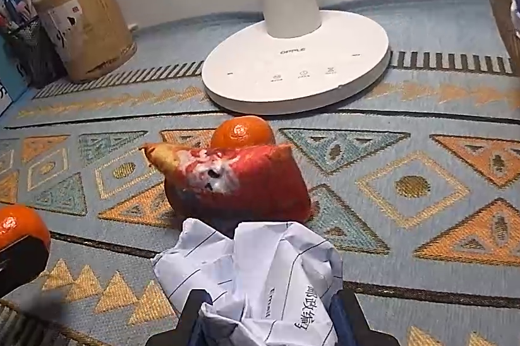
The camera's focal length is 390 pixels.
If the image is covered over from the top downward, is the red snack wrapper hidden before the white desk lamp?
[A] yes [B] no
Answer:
[B]
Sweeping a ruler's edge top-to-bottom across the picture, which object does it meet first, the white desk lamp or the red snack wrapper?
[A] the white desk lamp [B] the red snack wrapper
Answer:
[A]
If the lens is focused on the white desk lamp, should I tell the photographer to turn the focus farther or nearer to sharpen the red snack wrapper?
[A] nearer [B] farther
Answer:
[A]
